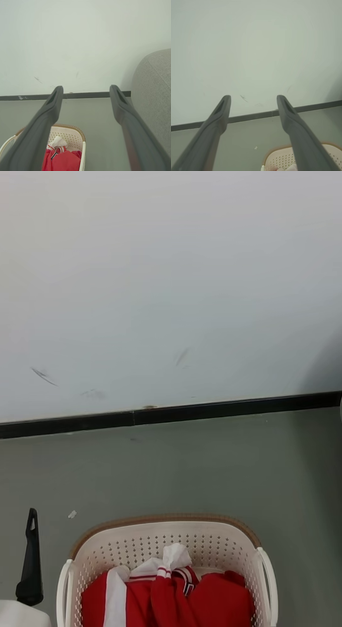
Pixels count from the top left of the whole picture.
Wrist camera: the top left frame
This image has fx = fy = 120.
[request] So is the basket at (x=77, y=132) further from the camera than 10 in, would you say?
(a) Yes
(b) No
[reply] (a)
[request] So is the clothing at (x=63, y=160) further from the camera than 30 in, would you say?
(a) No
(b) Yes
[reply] (a)
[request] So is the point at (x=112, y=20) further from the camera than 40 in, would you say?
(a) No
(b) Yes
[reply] (a)
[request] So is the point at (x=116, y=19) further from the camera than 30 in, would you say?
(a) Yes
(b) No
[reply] (b)
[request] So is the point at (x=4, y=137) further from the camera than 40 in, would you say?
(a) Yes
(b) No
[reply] (b)
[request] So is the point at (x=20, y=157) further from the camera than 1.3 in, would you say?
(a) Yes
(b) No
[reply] (a)
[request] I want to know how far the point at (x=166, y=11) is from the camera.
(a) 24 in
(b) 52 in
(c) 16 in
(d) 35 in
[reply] (c)
